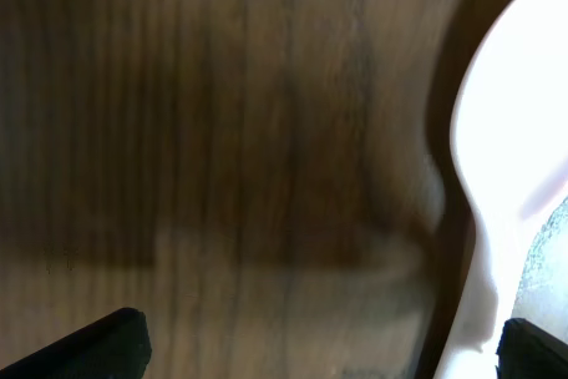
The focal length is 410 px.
What translation of the gripper, in its own frame, lands the fingertips on the spoon? Report lengths in centimeters. Answer in a sentence. To land the fingertips on the spoon, translate the gripper 5.0 cm to the right, 5.7 cm up and 2.3 cm forward.
